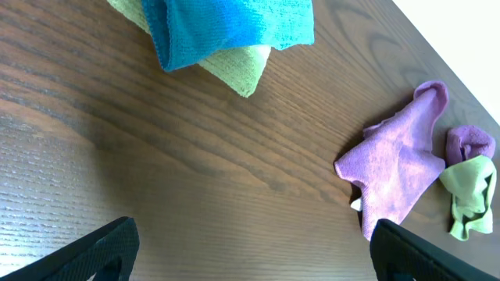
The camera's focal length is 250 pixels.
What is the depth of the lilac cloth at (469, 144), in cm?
50.7
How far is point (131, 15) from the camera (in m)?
0.186
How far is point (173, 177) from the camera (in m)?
0.208
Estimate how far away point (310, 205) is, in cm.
29.8
